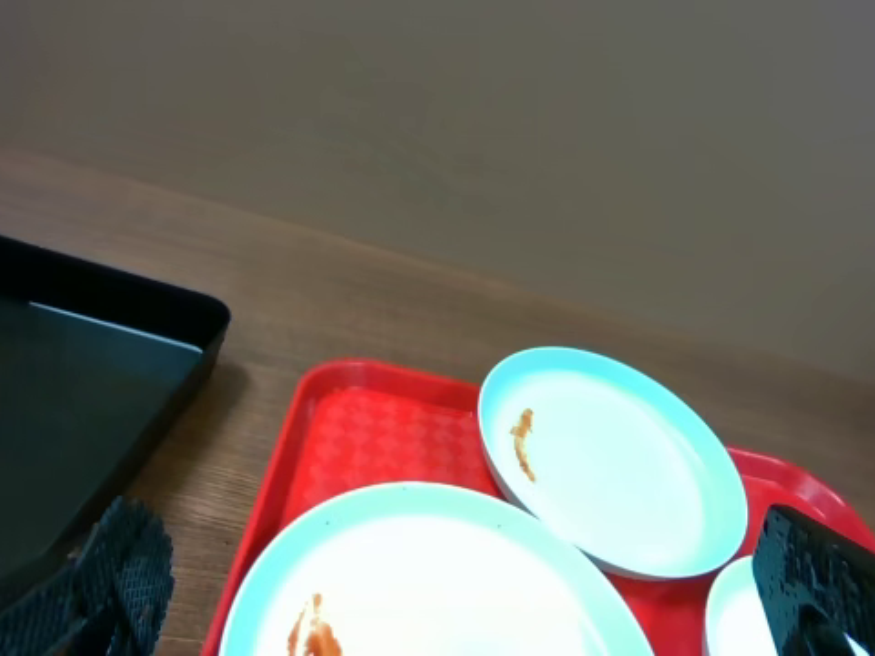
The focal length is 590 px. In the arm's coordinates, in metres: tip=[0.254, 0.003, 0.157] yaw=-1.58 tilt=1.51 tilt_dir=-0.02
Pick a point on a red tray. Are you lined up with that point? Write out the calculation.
Red tray: pixel (381, 421)
Going straight down, the gripper lands: below the picture
Gap right in the picture ≈ -0.001 m
Gap up in the picture ≈ 0.232 m
Picture right, in the arm's axes = (cos(yaw), sin(yaw)) = (cos(-1.58), sin(-1.58)) = (-0.009, -1.000)
Picture up, in the arm's axes = (-sin(yaw), cos(yaw)) = (1.000, -0.009)
Move = gap right × picture right + gap up × picture up = -0.001 × (-0.009, -1.000) + 0.232 × (1.000, -0.009) = (0.232, -0.001) m
Goal = tip + move = (0.254, 0.003) + (0.232, -0.001) = (0.486, 0.002) m
Distance to move = √(0.232² + (-0.001)²) = 0.232 m
Lined up (within 0.02 m)? 0.232 ≥ 0.02, so no
